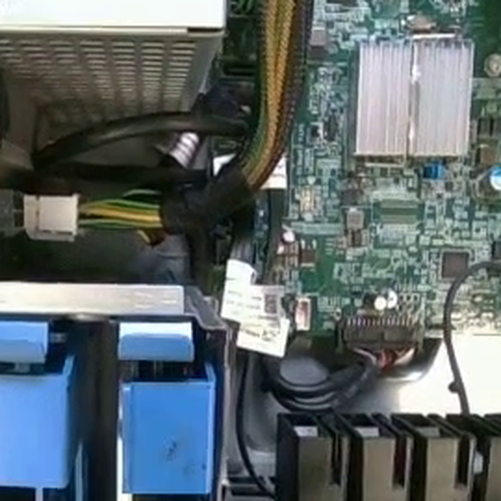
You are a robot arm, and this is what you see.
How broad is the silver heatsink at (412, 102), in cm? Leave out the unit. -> 4.4
